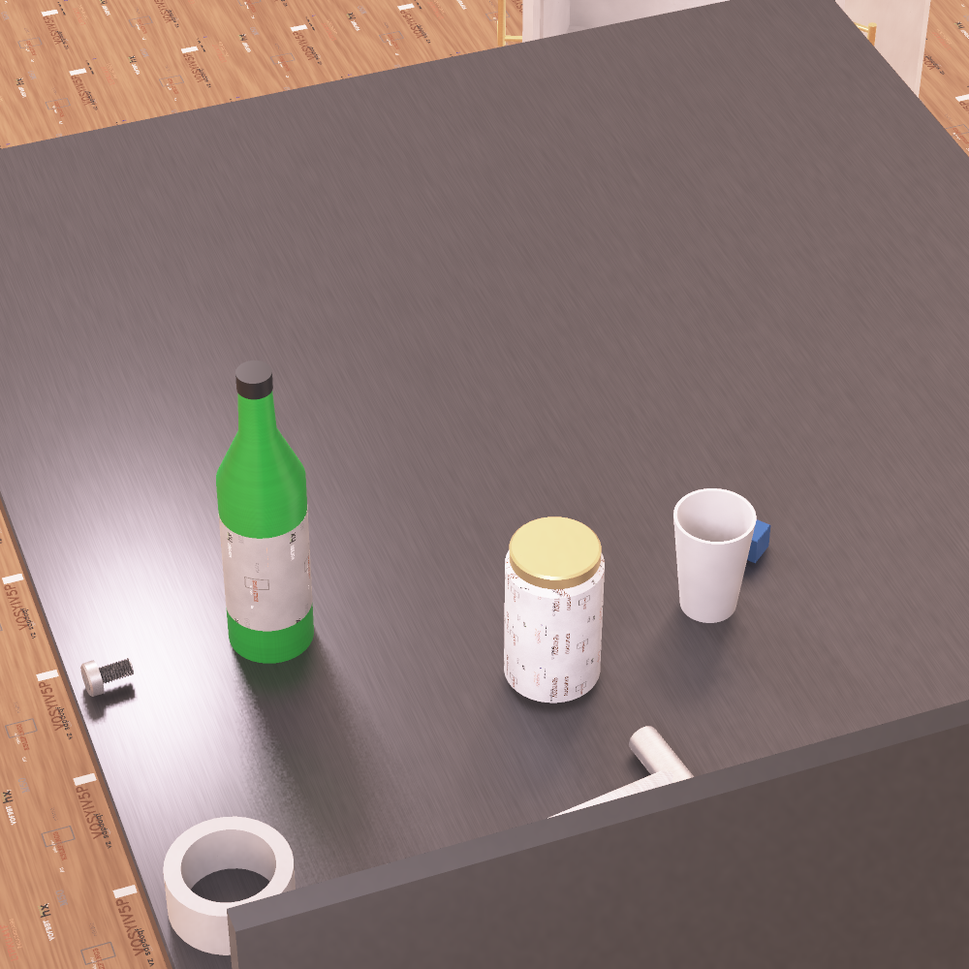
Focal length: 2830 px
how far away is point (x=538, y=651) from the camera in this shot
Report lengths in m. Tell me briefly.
From where the picture was taken, point (x=538, y=651) is about 2.40 m away.
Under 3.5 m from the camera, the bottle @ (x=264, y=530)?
yes
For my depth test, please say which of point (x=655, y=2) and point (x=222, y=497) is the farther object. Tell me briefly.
Of point (x=655, y=2) and point (x=222, y=497), the one sitting further away is point (x=655, y=2).
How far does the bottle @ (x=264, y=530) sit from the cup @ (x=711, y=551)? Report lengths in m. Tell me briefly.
The vector from the cup @ (x=711, y=551) to the bottle @ (x=264, y=530) has a length of 0.39 m.
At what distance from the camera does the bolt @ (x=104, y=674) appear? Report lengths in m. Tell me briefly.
The z-distance from the camera to the bolt @ (x=104, y=674) is 2.45 m.
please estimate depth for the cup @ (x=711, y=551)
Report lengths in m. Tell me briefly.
Seen from the camera, the cup @ (x=711, y=551) lies at a depth of 2.45 m.
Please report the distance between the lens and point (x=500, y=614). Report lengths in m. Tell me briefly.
Relative to the camera, point (x=500, y=614) sits at a depth of 2.53 m.
